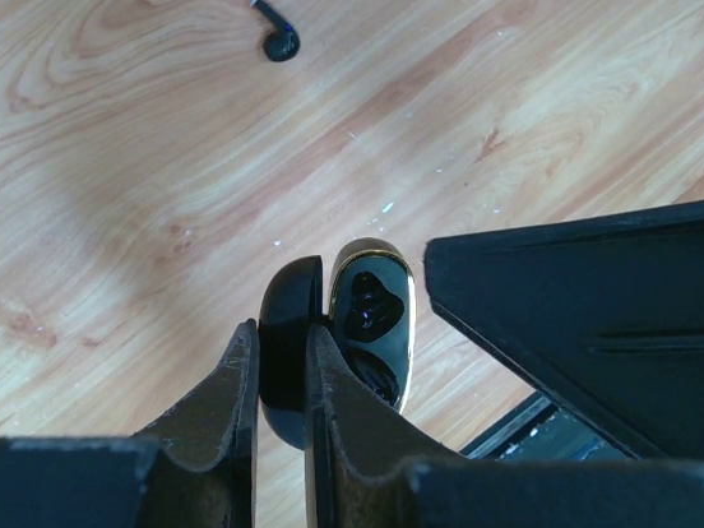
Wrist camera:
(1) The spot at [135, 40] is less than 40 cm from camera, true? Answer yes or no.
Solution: Yes
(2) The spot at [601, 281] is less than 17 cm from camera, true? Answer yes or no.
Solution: Yes
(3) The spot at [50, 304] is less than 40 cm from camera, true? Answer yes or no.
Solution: Yes
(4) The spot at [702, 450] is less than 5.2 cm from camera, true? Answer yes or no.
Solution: No
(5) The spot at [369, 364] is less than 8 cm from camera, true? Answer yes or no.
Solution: No
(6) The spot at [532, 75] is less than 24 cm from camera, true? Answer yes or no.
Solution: No
